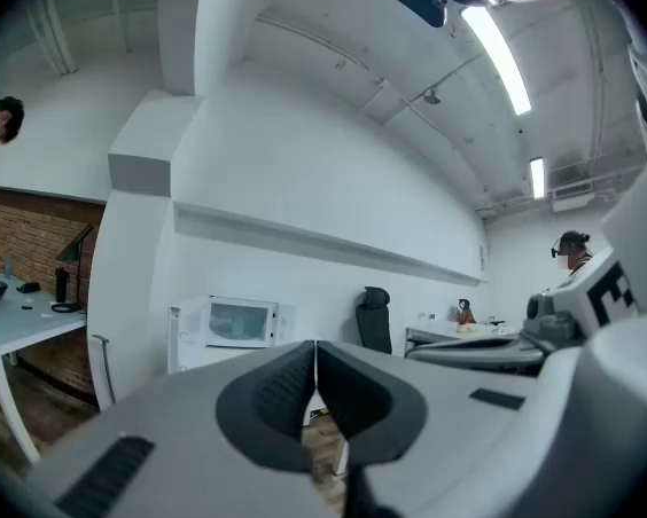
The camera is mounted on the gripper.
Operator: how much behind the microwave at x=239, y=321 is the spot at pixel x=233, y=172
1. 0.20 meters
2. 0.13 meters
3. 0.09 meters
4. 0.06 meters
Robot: 2
